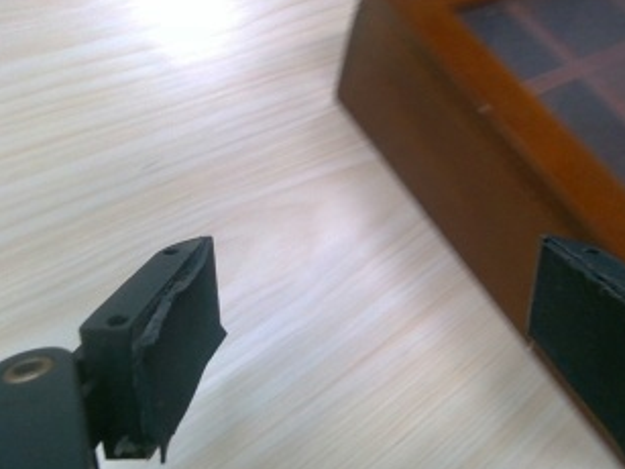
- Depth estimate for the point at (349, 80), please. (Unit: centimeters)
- 20.2 centimetres
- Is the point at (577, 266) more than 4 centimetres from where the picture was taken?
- yes
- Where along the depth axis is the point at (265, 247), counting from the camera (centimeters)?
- 17.3 centimetres
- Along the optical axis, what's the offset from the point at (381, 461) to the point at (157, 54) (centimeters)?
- 7.2 centimetres
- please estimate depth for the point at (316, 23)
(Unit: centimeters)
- 24.3 centimetres
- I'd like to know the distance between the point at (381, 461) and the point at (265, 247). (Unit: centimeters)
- 8.6 centimetres
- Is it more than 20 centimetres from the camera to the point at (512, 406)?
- no
